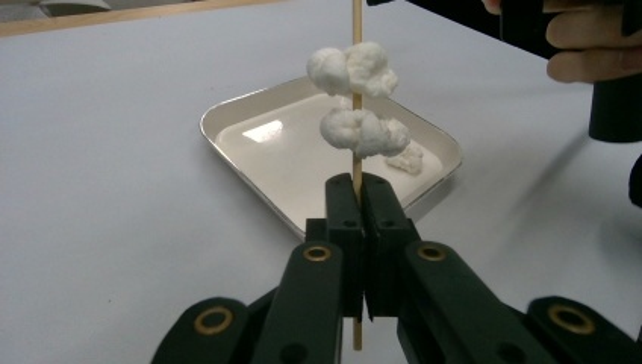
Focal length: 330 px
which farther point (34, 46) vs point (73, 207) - point (34, 46)
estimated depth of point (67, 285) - 6.2in
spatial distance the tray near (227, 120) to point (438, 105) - 8.4in
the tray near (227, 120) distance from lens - 9.9in
